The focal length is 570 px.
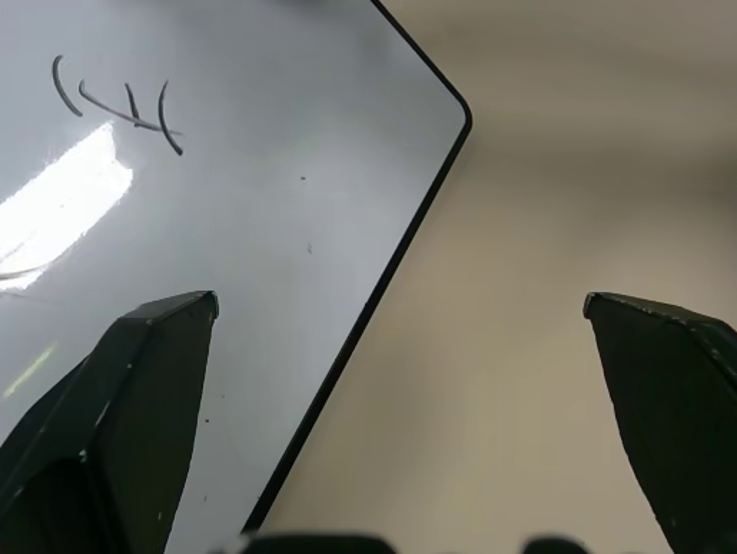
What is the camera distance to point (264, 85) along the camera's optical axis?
222 millimetres

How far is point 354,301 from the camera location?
21.5 cm

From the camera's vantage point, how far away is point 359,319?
212 millimetres

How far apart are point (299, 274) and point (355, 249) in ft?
0.096

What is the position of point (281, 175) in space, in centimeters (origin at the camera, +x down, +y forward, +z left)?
(-3.9, 21.5, 3.3)

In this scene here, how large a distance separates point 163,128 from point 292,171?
5.1cm

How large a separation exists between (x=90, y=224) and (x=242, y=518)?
0.326ft

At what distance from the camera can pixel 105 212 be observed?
0.170 meters

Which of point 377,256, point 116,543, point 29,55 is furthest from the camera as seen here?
point 377,256

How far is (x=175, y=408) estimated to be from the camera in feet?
0.265

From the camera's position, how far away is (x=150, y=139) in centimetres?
18.6

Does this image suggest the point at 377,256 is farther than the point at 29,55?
Yes

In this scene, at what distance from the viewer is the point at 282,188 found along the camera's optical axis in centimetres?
21.3

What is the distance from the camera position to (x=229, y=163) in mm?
202

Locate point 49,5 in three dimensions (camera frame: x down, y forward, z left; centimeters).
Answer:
(-8.8, 17.5, 10.3)

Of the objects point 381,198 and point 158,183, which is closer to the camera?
point 158,183

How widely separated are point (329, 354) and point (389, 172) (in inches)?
3.63

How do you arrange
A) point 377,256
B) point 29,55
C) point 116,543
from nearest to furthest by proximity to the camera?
point 116,543 → point 29,55 → point 377,256

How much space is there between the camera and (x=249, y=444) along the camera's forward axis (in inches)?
6.93

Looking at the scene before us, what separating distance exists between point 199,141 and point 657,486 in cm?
17.2

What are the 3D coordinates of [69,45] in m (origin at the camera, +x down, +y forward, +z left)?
(-0.075, 0.177, 0.097)

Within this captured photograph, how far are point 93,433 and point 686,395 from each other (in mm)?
74
